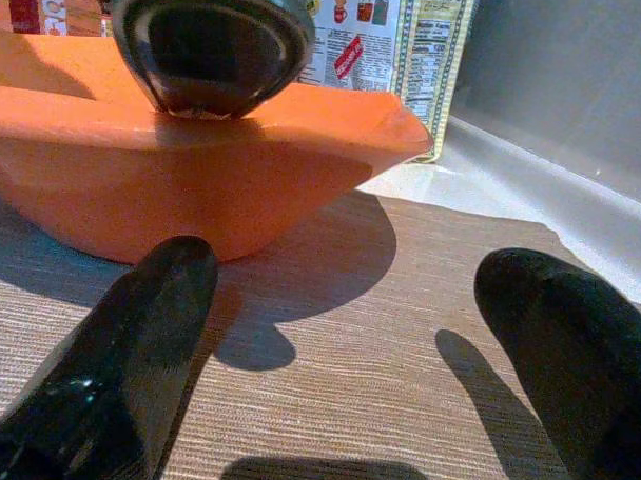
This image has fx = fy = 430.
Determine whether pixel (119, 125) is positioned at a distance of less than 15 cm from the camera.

Yes

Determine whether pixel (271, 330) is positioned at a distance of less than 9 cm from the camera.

No

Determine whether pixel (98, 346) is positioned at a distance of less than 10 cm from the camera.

Yes

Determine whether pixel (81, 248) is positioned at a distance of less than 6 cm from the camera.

No

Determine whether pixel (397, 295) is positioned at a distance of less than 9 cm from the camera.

No

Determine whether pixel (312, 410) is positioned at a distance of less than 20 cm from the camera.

Yes

